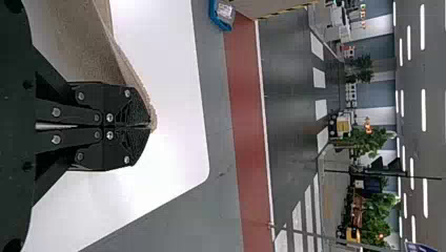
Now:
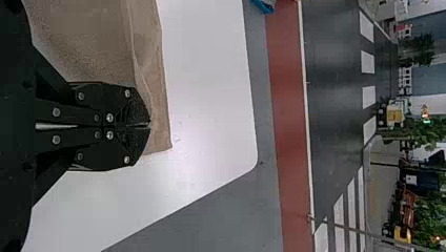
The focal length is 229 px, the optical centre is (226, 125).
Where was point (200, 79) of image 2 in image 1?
[153, 96]
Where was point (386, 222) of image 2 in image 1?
[339, 224]
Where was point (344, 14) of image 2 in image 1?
[296, 34]
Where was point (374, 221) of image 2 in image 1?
[329, 224]
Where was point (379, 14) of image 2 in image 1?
[327, 35]
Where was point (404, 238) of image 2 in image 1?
[354, 239]
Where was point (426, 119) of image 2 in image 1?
[368, 129]
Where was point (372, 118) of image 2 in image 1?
[325, 128]
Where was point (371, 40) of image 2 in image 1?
[321, 58]
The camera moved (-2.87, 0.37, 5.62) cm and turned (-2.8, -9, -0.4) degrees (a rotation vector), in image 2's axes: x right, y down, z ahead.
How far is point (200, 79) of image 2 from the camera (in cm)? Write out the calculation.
In image 1: (153, 96)
Lens distortion: small
Without the rotation = (153, 96) rotated by (2.8, 9, 0.4) degrees = (191, 85)
Parallax in x = 191 − 200 = -9 px, too small to triangulate
Depth by eye ≈ 49.8 cm
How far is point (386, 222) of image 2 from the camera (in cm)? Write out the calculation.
In image 1: (339, 224)
Lens distortion: small
Without the rotation = (339, 224) rotated by (2.8, 9, 0.4) degrees = (384, 221)
Parallax in x = 384 − 386 = -2 px, too small to triangulate
Depth by eye ≈ 836.9 cm
